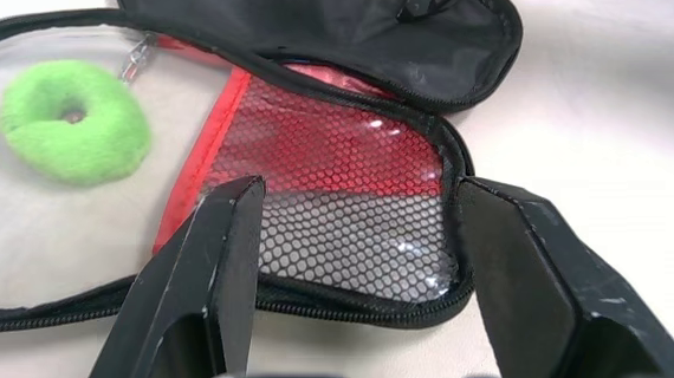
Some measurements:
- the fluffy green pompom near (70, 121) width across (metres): 0.065
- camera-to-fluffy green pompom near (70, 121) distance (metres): 0.196
